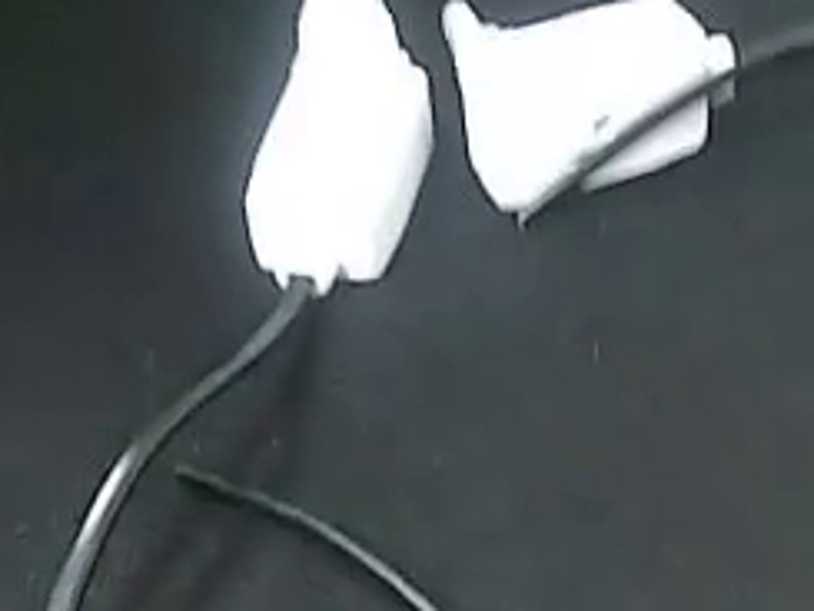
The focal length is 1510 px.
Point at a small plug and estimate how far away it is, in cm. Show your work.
Pixel: (347, 144)
Edges: (287, 84), (430, 113)
Apparent size = √((430 - 287)² + (113 - 84)²) = 146 px
Actual size ≈ 3.0 cm
Distance = focal length × actual size / apparent size = 1510 × 3.0 / 146 = 31.0 cm
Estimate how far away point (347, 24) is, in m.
0.298
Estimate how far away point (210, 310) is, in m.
0.304
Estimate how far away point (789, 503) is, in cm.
26.6
